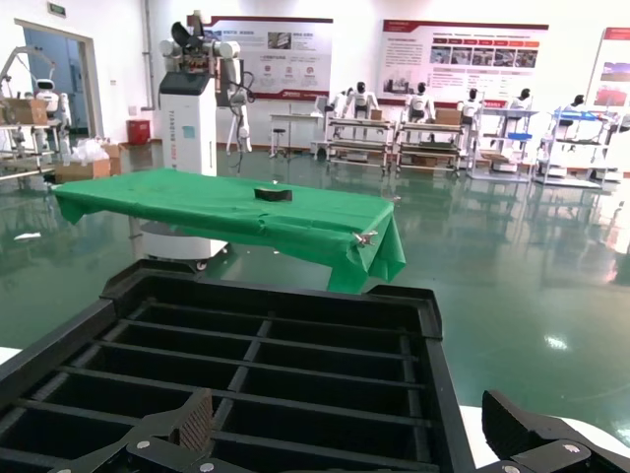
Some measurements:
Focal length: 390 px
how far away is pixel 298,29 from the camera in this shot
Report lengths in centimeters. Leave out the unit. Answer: 663.2
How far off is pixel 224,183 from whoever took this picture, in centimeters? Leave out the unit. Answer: 158.5
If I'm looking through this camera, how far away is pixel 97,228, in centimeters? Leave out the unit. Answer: 304.5
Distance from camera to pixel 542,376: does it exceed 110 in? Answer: no
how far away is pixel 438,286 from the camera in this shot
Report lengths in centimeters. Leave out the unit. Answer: 254.3
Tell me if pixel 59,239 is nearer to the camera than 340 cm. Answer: yes
